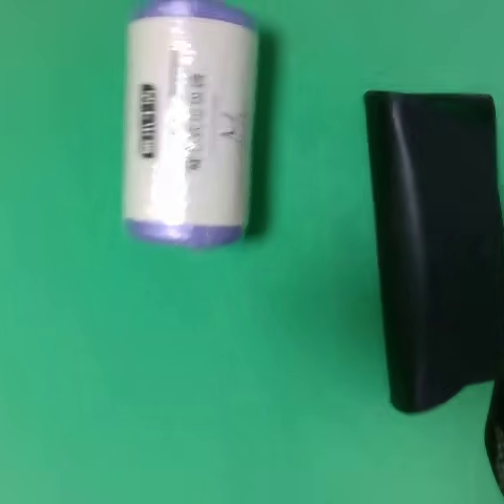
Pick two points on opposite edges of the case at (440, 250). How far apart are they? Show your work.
True size ≈ 15.3 cm
Endpoints: (428, 94), (453, 396)
Apparent size = √((453 - 428)² + (396 - 94)²) = 303 px
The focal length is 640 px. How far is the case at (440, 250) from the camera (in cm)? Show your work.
Depth = focal length × true size / apparent size = 640 × 15.3 / 303 = 32.3 cm
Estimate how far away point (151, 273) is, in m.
0.352
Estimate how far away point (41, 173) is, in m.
0.344
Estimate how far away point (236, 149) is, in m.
0.296
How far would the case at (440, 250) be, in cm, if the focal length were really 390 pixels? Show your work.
Depth = focal length × true size / apparent size = 390 × 15.3 / 303 = 19.7 cm
